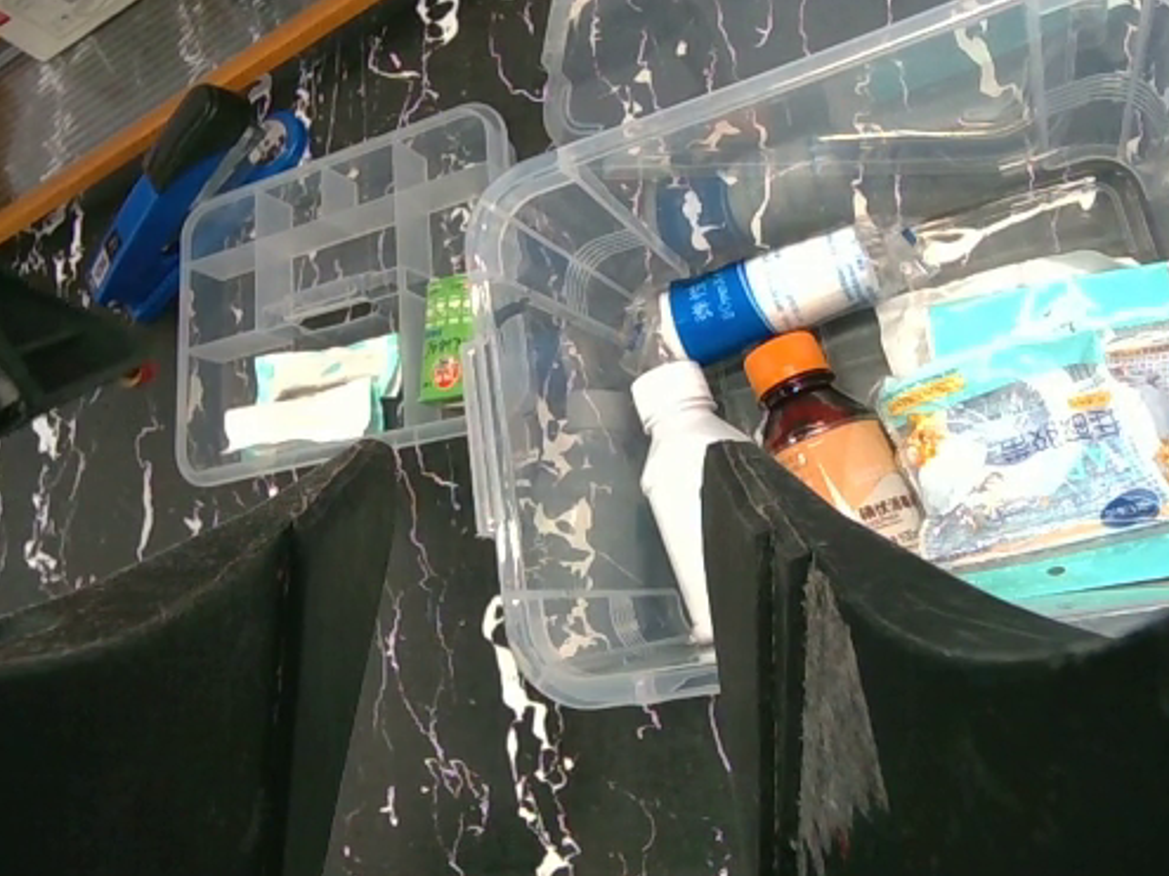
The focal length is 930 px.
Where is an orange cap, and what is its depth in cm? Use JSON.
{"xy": [792, 355], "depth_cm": 33.6}
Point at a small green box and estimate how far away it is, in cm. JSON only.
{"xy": [449, 322], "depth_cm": 41.7}
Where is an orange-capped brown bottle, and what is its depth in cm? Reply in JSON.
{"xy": [823, 433], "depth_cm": 31.4}
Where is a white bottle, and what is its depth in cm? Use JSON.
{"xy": [676, 409], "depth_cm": 34.9}
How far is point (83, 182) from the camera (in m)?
0.565
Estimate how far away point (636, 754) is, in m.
0.364
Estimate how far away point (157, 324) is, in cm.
54.0
